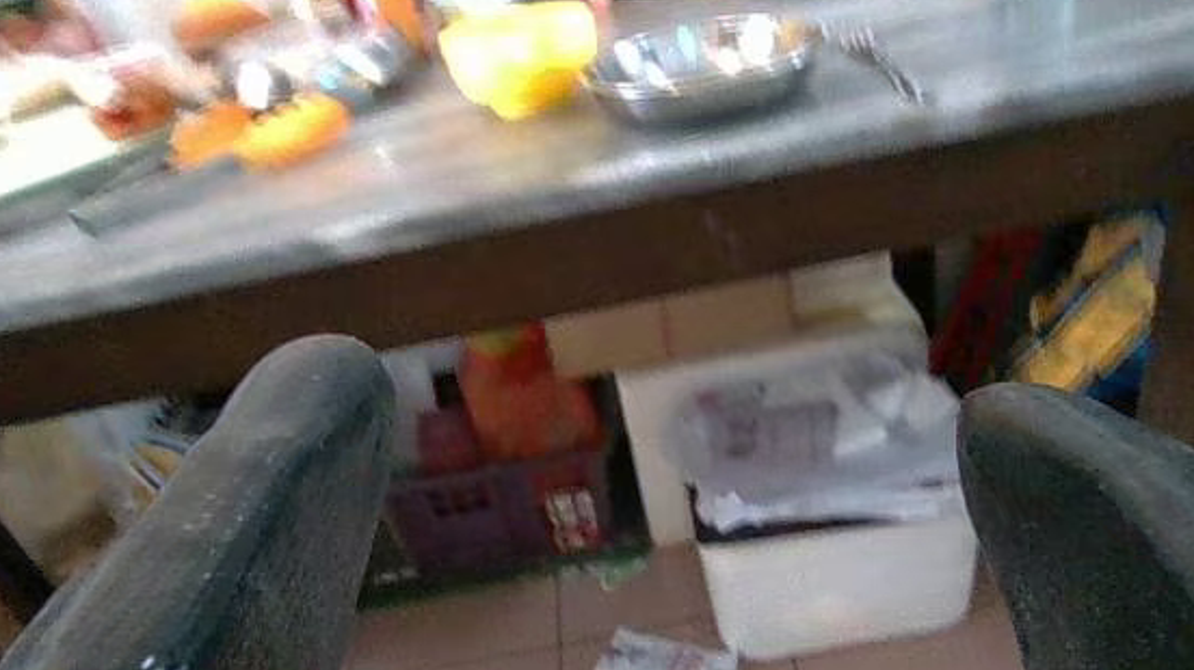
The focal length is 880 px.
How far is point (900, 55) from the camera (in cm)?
56.1
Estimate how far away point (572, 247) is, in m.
0.49
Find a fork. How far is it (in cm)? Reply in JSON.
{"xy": [861, 46], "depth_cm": 59.0}
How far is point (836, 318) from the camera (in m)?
1.10
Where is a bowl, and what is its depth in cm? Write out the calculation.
Pixel: (680, 89)
Edge pixels: (591, 91), (814, 49)
Size in the image = √((814 − 591)² + (91 − 49)²) = 227 px
Physical size ≈ 13.1 cm
Depth = focal length × physical size / size in the image = 880 × 13.1 / 227 = 50.8 cm
